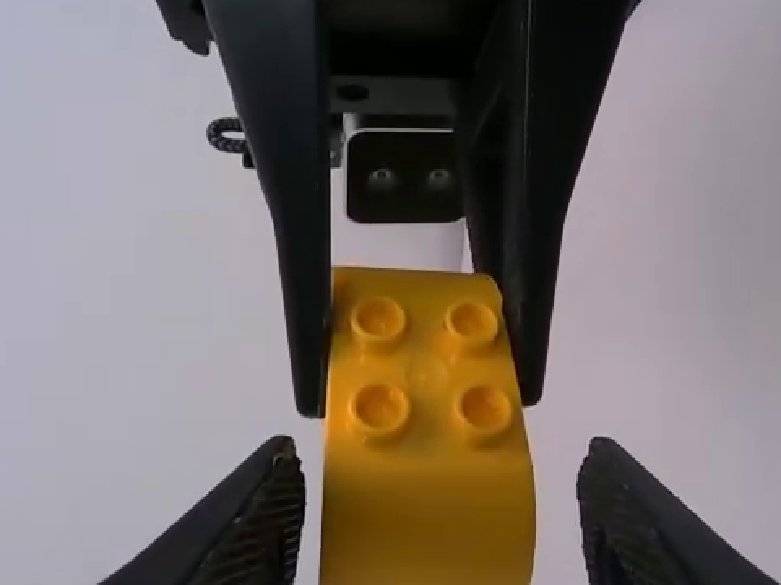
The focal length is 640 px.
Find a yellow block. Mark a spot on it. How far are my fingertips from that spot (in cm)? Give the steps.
Where the fingertips would meet: pixel (437, 472), depth ≈ 9.5 cm
Yellow block: pixel (429, 535), depth ≈ 9.1 cm
Forward = object depth − fingertip depth = 9.1 − 9.5 = -0.4 cm
Right of the fingertips ≈ -0.1 cm
Down from the fingertips ≈ 0.8 cm
Straight-line distance = √(forward² + right² + down²) = √((-0.4)² + (-0.1)² + 0.8²) = 0.9 cm
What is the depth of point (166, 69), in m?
0.546
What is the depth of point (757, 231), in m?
0.300
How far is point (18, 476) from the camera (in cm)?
43.0
